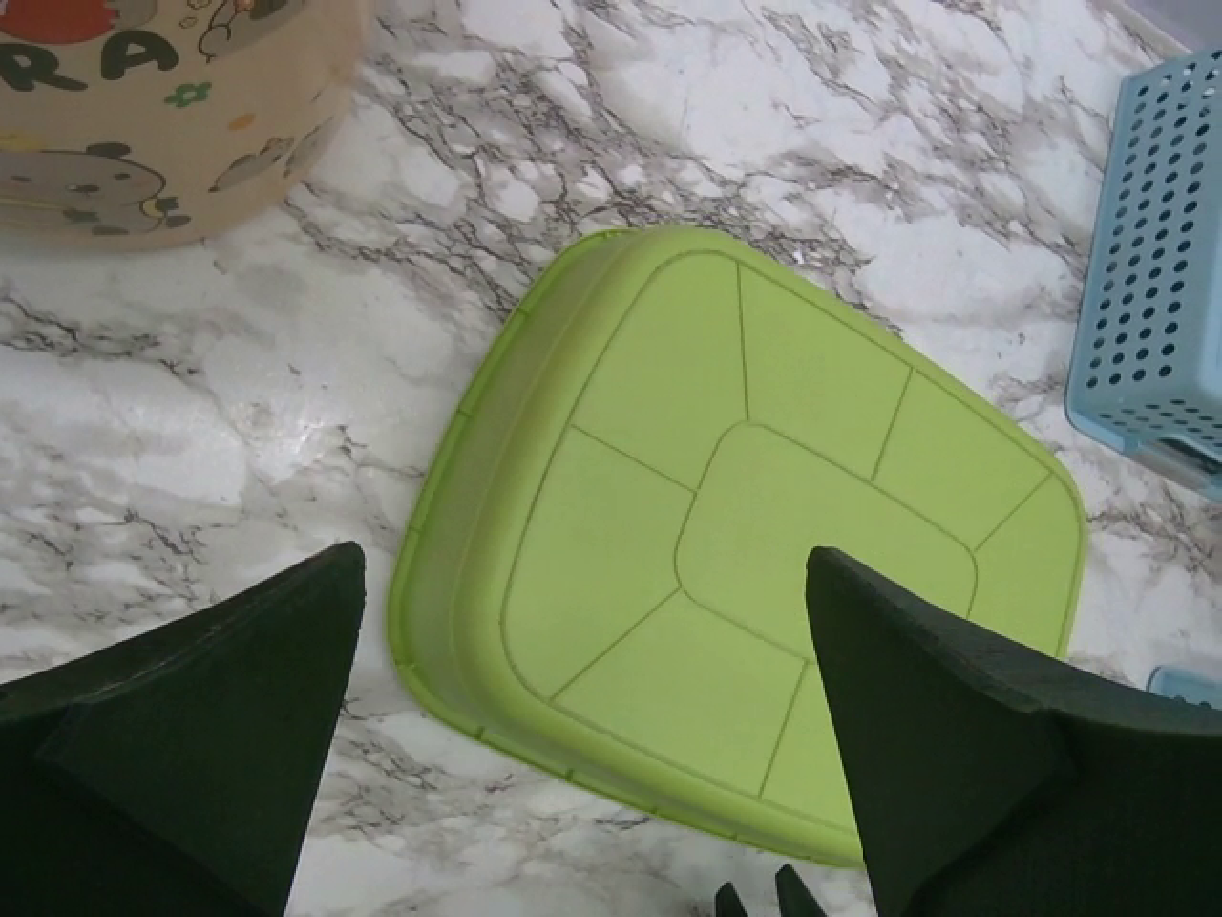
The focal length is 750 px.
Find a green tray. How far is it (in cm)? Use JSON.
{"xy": [680, 419], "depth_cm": 32.0}
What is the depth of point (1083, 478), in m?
0.524
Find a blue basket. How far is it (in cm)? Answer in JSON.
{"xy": [1142, 392], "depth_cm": 48.0}
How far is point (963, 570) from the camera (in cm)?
37.3
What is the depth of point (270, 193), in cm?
30.6
